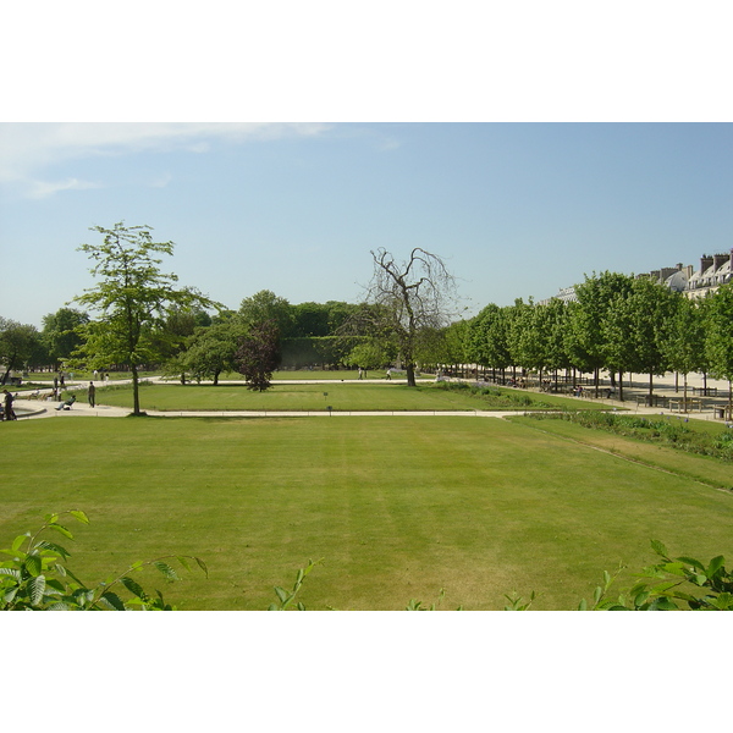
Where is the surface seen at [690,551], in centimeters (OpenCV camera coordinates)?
(466, 266, 862)

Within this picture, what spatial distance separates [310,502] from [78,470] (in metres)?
6.41

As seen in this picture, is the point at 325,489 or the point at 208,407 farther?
the point at 208,407

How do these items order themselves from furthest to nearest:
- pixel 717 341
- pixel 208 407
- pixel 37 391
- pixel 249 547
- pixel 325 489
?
pixel 37 391, pixel 208 407, pixel 717 341, pixel 325 489, pixel 249 547

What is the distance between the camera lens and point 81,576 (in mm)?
7691

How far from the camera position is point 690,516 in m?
10.5

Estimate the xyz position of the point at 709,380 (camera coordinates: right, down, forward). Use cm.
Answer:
(3270, 134, 5734)

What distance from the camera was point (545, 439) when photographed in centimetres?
2014

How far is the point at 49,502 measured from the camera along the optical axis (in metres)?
11.4

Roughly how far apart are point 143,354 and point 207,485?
15860 mm

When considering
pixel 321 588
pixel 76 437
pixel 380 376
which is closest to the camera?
pixel 321 588

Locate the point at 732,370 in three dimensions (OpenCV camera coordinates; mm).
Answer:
(13710, 160, 22516)

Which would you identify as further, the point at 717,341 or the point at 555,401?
the point at 555,401

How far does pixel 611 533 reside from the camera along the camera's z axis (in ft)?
31.3

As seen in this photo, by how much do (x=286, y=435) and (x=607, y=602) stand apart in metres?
17.9

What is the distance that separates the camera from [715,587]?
127 inches

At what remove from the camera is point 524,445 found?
61.4 ft

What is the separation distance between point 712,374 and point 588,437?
1004cm

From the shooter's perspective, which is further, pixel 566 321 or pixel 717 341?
pixel 566 321

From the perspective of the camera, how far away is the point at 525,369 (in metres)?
48.8

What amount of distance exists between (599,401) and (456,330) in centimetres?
2551

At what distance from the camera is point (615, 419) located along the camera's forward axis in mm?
23031

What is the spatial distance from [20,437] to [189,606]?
15.4 meters
